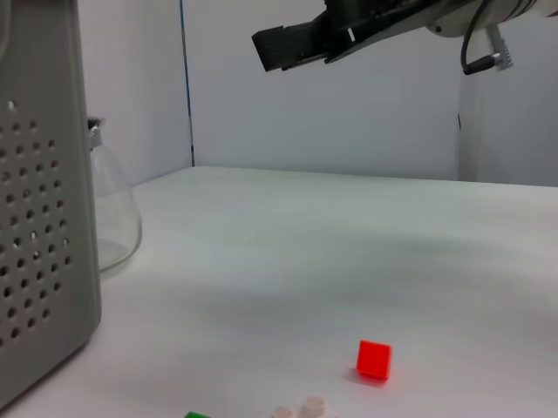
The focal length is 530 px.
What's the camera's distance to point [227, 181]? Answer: About 73.3 cm.
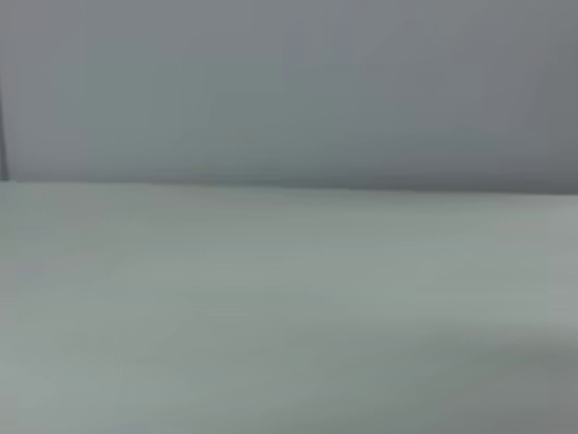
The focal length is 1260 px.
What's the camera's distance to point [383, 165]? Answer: About 78.8 cm.
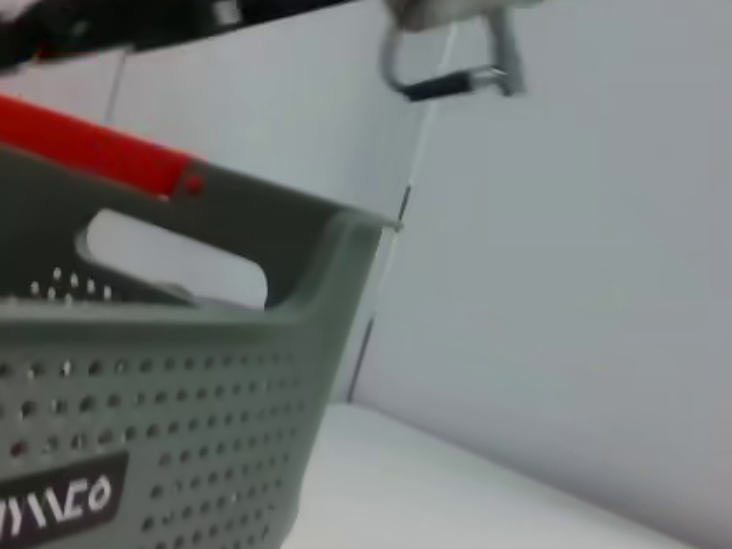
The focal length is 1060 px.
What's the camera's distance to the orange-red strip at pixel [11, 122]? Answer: About 52.5 cm.
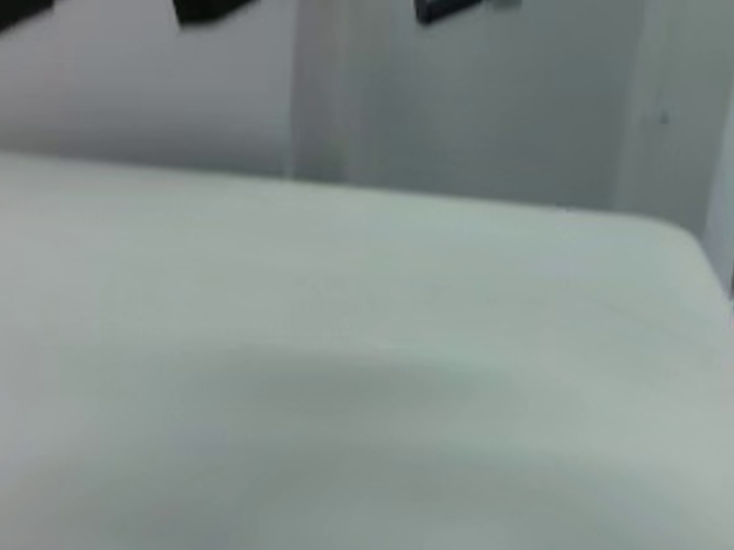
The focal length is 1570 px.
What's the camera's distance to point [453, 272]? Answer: About 67.6 cm.
